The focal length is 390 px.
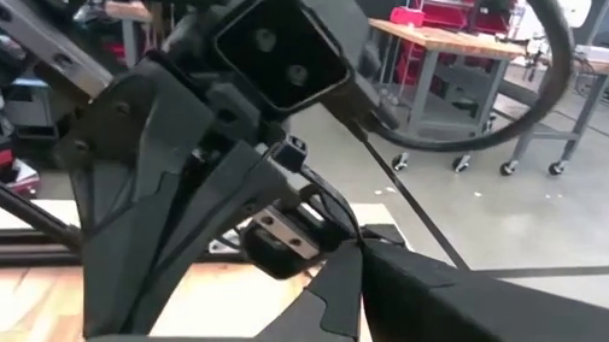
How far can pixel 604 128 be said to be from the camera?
4.98 m

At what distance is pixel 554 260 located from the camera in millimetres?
2228

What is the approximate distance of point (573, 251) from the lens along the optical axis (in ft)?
7.69

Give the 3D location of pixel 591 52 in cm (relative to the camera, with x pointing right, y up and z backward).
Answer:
(230.1, 95.1, -304.4)

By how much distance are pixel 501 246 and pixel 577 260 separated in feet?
1.51

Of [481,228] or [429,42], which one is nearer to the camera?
[481,228]

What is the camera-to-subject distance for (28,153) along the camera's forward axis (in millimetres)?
2460

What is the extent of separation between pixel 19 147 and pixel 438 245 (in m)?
2.59

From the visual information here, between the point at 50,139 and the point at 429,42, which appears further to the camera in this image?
the point at 429,42

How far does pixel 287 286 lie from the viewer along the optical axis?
0.60 m

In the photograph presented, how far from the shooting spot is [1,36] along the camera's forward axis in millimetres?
149

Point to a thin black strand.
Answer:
(417,204)

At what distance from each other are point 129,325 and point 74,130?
0.236 feet

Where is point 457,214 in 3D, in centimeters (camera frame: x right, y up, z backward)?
(103.2, -29.7, -256.7)

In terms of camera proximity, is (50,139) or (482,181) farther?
(482,181)

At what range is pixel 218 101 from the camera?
152mm

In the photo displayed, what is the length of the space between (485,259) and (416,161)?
1.24 metres

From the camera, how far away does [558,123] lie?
3609 millimetres
